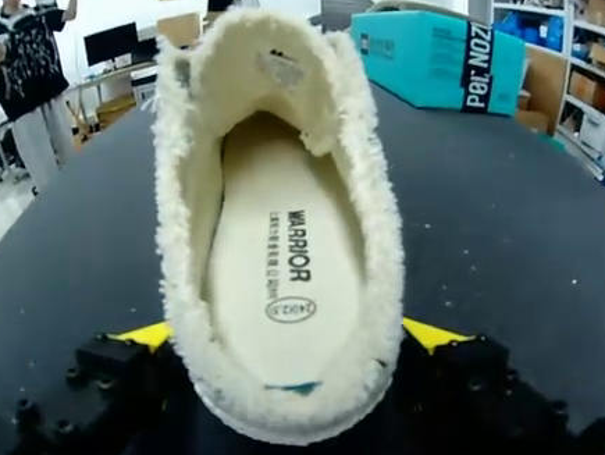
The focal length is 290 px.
depth reading for the spot at x=334, y=10: 94.9 inches
camera depth of the spot at x=124, y=4: 78.1 inches
farthest of the spot at x=288, y=59 and the spot at x=499, y=27: The spot at x=499, y=27
depth of the spot at x=182, y=258: 3.0 inches
